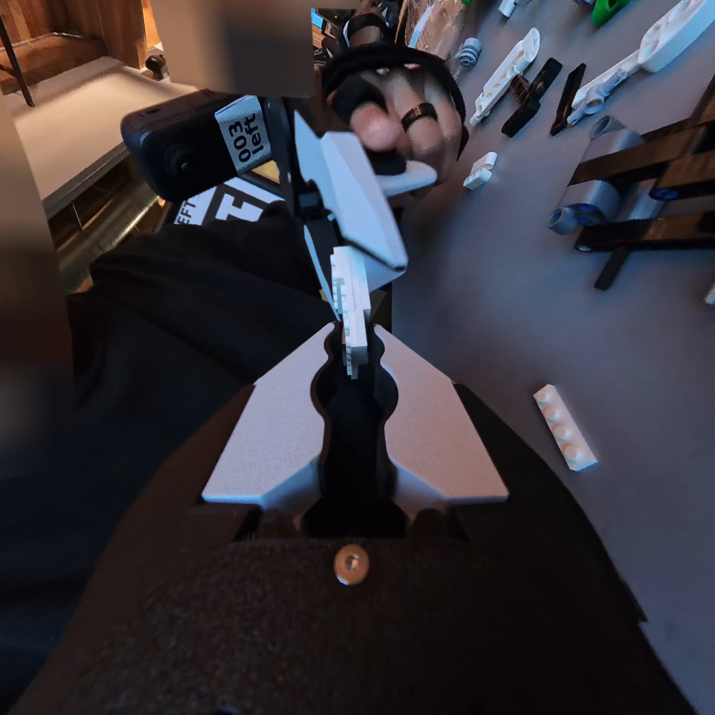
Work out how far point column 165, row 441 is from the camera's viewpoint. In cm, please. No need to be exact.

24 cm, roughly.

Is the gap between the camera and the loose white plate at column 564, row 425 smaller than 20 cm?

yes

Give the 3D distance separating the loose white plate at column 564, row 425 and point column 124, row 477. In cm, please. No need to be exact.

Roughly 28 cm in a straight line.

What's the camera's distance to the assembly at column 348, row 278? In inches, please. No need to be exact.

The camera is 5 in from the assembly at column 348, row 278.

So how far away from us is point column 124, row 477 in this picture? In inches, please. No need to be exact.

Close to 9 in.

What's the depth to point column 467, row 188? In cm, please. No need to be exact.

I'd say 24 cm.

